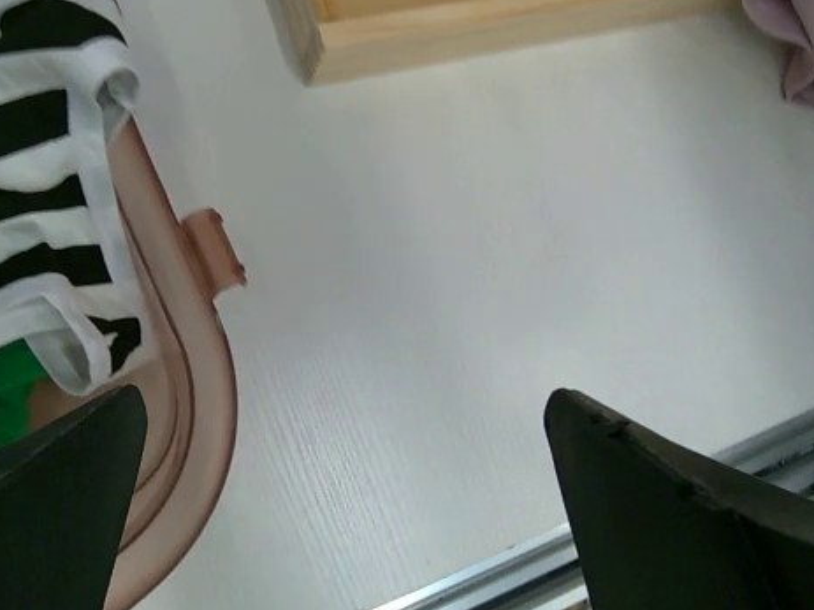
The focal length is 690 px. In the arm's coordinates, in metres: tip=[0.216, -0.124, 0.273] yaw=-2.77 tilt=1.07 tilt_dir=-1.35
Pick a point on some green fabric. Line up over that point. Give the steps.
Green fabric: pixel (2, 378)
Going straight down, the gripper lands at: (233, 422)
Offset right in the image ≈ -0.111 m
Offset up in the image ≈ 0.016 m
Image right, in the arm's axes = (cos(yaw), sin(yaw)) = (cos(-2.77), sin(-2.77)) = (-0.932, -0.363)
Image up, in the arm's axes = (-sin(yaw), cos(yaw)) = (0.363, -0.932)
Move = offset right · image right + offset up · image up = -0.111 · (-0.932, -0.363) + 0.016 · (0.363, -0.932) = (0.109, 0.025) m
New position = tip + move = (0.216, -0.124) + (0.109, 0.025) = (0.325, -0.099) m
Length of the move = √(0.109² + 0.025²) = 0.112 m
Lined up before the move (within 0.02 m)? 0.112 ≥ 0.02, so no
